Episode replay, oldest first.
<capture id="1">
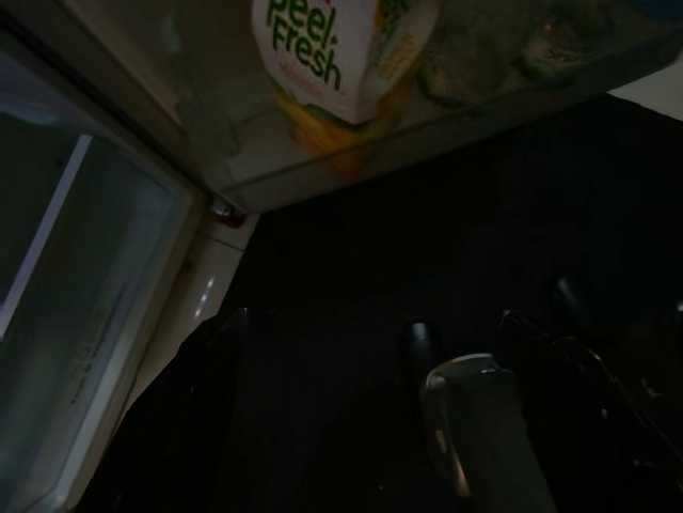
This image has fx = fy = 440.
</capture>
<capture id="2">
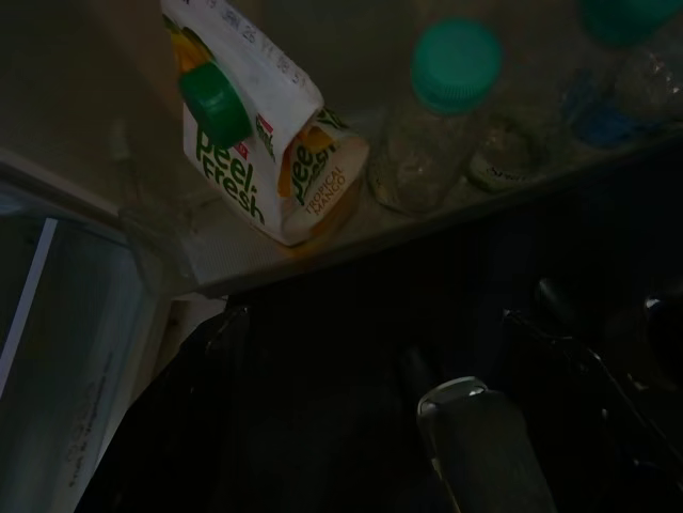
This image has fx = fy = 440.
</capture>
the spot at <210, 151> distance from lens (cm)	19.7
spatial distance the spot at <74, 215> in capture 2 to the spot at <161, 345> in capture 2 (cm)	29.0
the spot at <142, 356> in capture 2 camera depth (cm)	52.4
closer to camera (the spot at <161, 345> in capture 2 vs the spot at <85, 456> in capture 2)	spot at <85, 456> in capture 2
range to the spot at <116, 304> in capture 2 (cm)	49.0
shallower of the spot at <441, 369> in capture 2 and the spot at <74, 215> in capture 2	spot at <74, 215> in capture 2
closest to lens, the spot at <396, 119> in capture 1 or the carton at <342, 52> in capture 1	carton at <342, 52> in capture 1
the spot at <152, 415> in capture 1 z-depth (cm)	6.9
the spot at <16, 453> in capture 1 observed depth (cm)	43.4
